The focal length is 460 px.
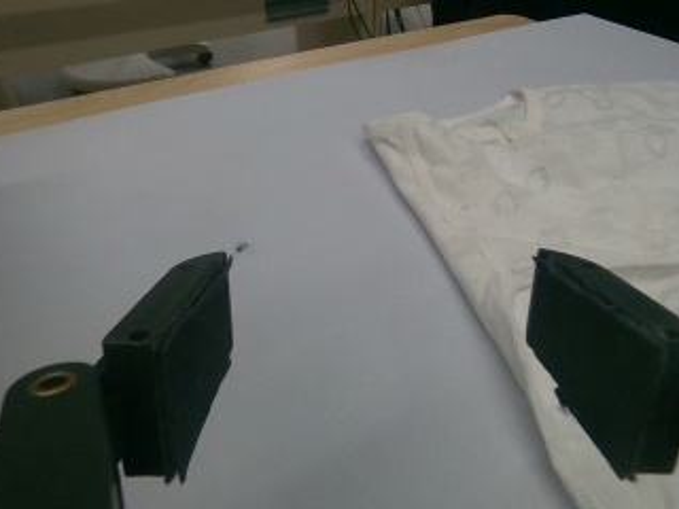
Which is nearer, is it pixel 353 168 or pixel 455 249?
pixel 455 249

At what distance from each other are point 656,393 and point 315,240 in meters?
0.168

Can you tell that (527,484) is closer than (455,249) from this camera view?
Yes

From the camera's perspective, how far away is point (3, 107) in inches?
51.16

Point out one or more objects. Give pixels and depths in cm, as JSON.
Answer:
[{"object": "romper", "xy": [627, 200], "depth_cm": 24.0}]

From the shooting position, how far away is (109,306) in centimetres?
19.3

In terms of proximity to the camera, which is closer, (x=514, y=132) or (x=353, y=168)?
(x=353, y=168)

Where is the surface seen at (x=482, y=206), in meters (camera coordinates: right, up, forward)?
(0.074, 0.025, 0.240)

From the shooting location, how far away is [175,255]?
21.6cm

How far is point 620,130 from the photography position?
0.301 meters

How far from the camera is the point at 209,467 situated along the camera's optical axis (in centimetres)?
14.4

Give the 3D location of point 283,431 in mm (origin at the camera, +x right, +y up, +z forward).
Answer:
(-19, -59, 153)

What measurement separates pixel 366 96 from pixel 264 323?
0.730 feet

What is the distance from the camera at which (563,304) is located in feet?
0.290

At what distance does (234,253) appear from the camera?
217 mm

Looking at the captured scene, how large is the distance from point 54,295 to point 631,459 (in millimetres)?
212

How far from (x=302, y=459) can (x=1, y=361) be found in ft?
0.401

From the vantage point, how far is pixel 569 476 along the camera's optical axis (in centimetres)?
14.1
